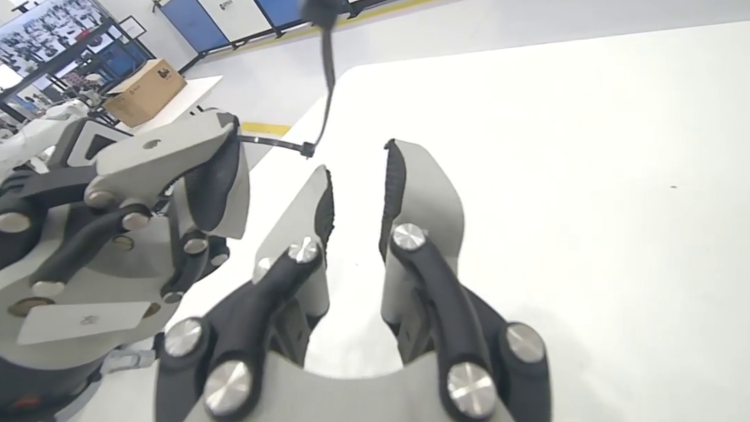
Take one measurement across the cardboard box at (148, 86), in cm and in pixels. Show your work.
Physical size ≈ 35.5 cm
Edges: (117, 118), (170, 65)
Size in the image = sqrt((170 - 117)^2 + (118 - 65)^2) = 75 px
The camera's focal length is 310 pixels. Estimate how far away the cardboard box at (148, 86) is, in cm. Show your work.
Depth = focal length * physical size / size in the image = 310 * 35.5 / 75 = 146.7 cm
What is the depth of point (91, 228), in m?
0.11
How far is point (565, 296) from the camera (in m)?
0.24
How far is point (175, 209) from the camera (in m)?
0.14
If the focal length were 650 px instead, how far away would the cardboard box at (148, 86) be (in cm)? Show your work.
Depth = focal length * physical size / size in the image = 650 * 35.5 / 75 = 307.7 cm
